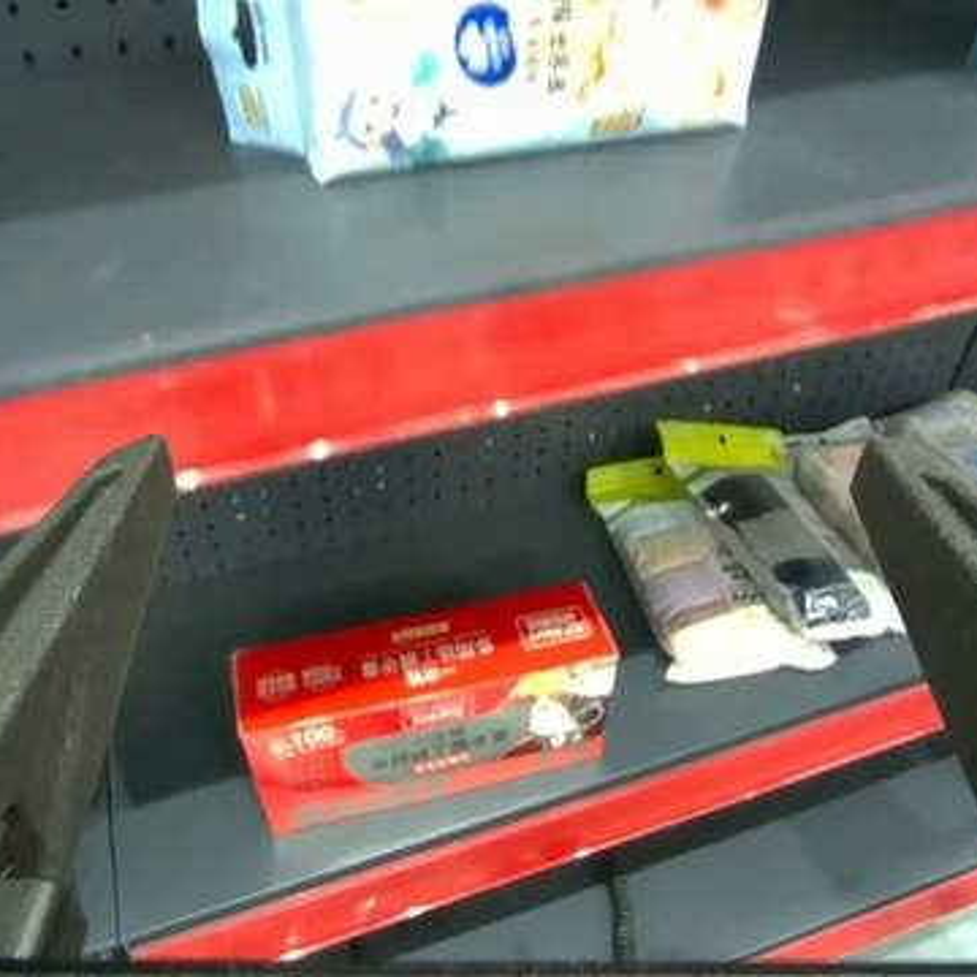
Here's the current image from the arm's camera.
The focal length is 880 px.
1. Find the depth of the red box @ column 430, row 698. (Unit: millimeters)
524
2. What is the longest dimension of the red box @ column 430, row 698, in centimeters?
23.2
